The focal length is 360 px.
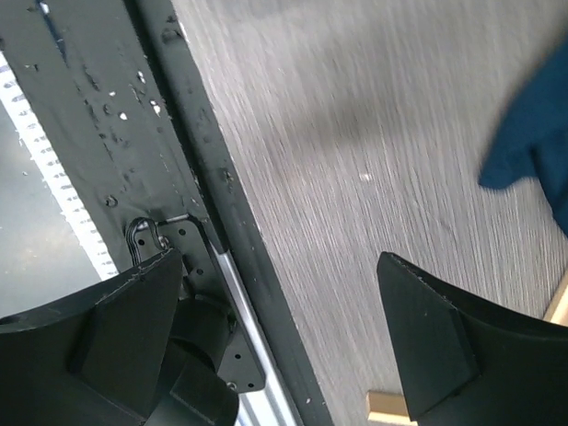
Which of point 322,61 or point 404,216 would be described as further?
point 404,216

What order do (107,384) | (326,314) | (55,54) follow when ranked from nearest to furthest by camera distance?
(107,384) → (55,54) → (326,314)

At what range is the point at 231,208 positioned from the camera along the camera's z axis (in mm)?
309

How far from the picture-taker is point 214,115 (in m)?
0.279

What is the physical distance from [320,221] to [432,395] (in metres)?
0.209

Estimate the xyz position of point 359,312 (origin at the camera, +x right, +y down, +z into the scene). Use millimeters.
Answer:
(70, 92, 331)

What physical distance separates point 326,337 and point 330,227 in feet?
0.383

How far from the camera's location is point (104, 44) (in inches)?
10.26

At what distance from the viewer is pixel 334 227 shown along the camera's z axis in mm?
300

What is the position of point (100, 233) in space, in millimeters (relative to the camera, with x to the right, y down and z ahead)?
(-163, 18, 320)

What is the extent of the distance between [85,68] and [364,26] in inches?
8.06

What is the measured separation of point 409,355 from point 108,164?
272mm

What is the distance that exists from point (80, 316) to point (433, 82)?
0.829 feet

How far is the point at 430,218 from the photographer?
0.288 m

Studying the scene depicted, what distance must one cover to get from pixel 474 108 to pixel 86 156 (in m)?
0.300

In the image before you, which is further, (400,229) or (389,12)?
(400,229)

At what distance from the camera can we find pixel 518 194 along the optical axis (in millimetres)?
272

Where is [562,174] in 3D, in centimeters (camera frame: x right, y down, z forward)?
(18.5, -2.6, 23.7)

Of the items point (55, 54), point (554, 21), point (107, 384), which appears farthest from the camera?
point (55, 54)

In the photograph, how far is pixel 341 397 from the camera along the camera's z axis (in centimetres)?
37.6

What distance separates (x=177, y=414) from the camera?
212mm

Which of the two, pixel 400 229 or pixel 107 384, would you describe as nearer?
pixel 107 384

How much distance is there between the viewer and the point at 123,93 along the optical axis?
273 mm
